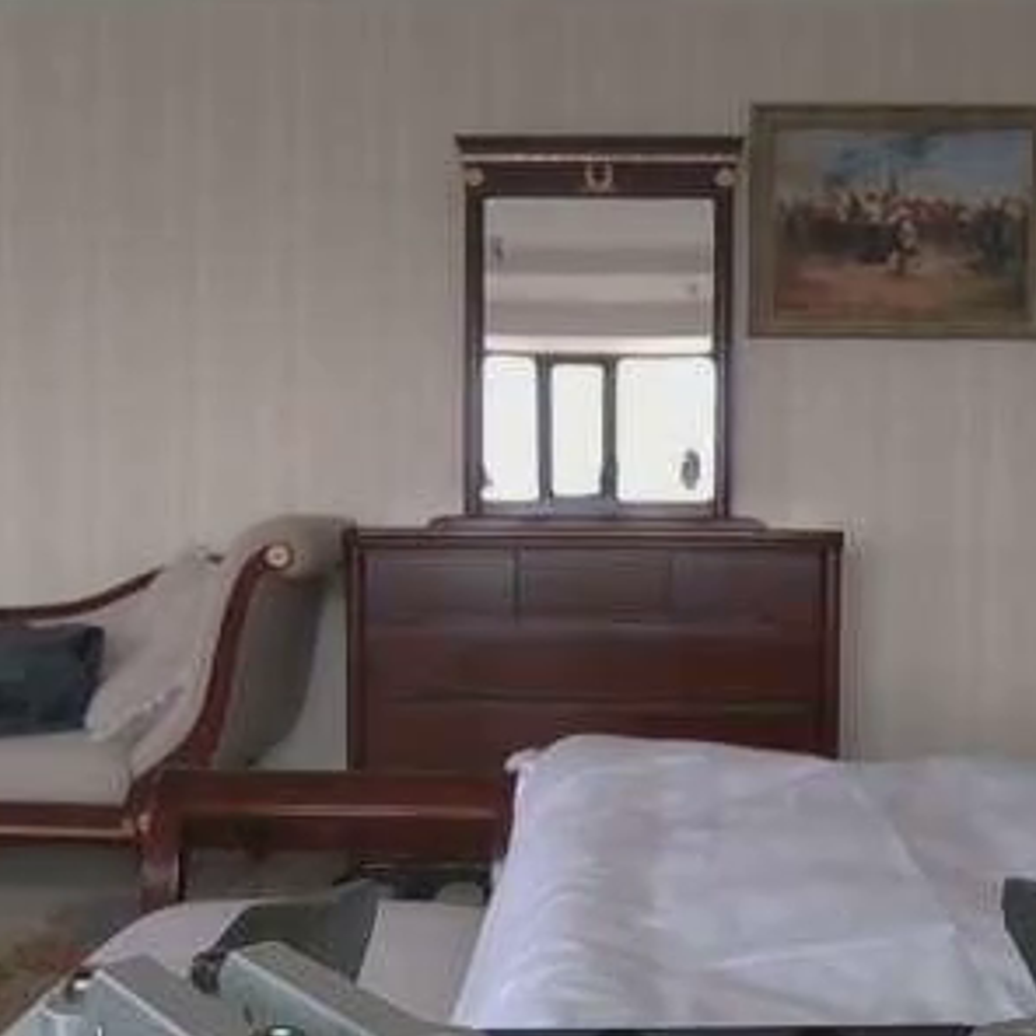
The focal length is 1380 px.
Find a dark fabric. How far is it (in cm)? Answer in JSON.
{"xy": [8, 680], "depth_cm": 312.5}
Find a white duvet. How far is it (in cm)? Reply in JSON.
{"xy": [687, 880], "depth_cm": 113.9}
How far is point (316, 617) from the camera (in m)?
3.433
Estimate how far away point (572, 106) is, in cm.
361.1
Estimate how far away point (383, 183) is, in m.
3.620
